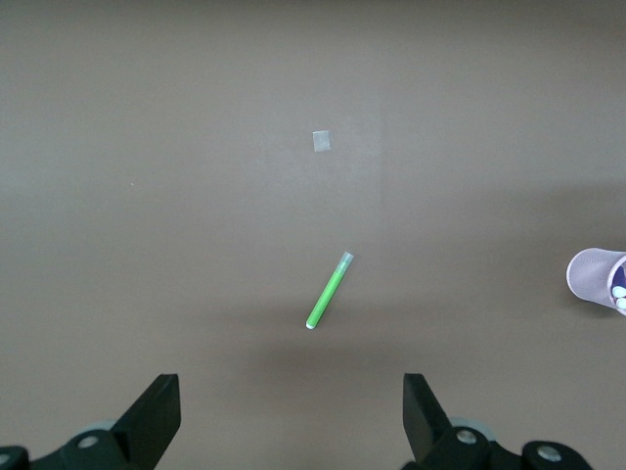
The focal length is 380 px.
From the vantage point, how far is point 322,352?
0.593 metres

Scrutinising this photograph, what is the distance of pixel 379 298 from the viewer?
585 millimetres

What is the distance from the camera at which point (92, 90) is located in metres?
0.580

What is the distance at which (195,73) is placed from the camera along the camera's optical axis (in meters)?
0.574

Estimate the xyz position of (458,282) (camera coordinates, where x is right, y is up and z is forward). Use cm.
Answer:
(21.8, -6.6, 58.0)

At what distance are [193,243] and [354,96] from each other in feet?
1.094

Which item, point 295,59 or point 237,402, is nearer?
point 295,59

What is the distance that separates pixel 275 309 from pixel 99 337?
289 mm

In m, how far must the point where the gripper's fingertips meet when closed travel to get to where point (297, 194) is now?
0.436

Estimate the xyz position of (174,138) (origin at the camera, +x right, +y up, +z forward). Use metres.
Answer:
(-0.218, 0.155, 0.581)

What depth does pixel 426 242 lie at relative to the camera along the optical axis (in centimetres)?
57.8

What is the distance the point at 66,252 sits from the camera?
1.961 feet

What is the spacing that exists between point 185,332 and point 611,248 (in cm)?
67.0

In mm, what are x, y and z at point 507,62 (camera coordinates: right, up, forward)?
(283, 262, 557)

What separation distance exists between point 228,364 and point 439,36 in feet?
1.954

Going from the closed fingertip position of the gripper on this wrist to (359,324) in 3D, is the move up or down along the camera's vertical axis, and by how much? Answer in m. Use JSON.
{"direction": "down", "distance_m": 0.070}

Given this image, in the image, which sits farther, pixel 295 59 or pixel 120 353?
pixel 120 353

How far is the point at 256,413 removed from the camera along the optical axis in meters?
0.603

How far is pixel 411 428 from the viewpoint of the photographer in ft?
0.450

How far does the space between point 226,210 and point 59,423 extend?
0.448 m

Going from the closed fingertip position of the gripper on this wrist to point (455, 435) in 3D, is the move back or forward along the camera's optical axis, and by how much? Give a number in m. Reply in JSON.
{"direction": "back", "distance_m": 0.058}

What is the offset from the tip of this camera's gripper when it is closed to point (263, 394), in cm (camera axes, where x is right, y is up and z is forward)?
(-7.3, -18.4, 43.7)

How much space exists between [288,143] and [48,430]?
0.608 metres

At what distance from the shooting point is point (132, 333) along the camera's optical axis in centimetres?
60.2
